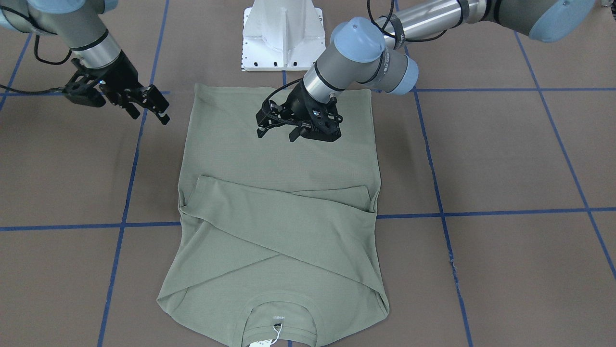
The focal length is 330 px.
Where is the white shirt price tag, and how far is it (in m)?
(263, 342), 0.714 m
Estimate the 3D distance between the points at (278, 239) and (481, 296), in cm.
49.5
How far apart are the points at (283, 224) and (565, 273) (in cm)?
69.9
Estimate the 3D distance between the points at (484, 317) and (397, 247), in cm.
24.2
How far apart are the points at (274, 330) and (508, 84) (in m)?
1.008
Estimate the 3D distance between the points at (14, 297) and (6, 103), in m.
0.552
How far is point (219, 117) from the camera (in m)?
0.949
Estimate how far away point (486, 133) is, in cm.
97.1
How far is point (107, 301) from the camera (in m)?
0.742
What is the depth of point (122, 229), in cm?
81.1
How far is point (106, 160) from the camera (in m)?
0.882
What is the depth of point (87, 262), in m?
0.773
